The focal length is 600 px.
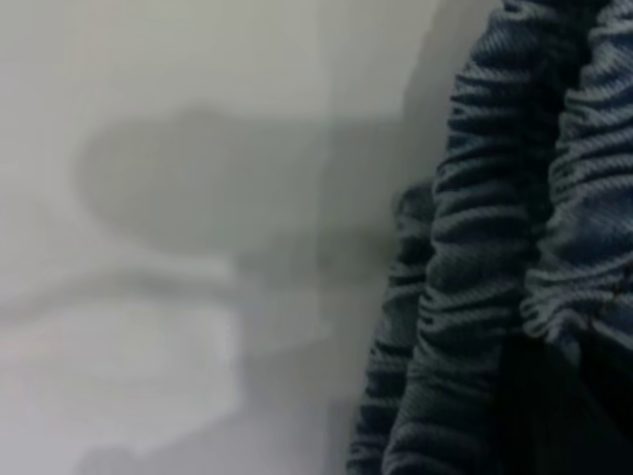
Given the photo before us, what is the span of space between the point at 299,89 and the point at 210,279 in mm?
48

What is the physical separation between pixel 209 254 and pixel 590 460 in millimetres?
86

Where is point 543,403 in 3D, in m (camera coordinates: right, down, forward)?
(0.035, 0.025, 0.098)

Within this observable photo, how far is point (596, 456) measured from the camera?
0.084 metres

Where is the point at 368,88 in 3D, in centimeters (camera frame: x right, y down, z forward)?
(1.0, -3.6, 14.2)

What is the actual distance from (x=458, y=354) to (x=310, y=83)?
0.069 meters

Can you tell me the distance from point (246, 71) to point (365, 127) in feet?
0.098

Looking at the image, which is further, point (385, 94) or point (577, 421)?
point (385, 94)

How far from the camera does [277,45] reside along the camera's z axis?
13.8 centimetres

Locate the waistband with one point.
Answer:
(475, 277)

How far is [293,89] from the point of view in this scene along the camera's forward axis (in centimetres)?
13.9

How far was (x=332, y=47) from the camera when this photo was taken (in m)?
0.140

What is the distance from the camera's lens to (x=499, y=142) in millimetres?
120

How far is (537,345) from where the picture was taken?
0.109m

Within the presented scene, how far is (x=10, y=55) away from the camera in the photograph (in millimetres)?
130

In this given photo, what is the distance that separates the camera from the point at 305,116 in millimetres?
139

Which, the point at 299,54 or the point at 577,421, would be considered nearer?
the point at 577,421
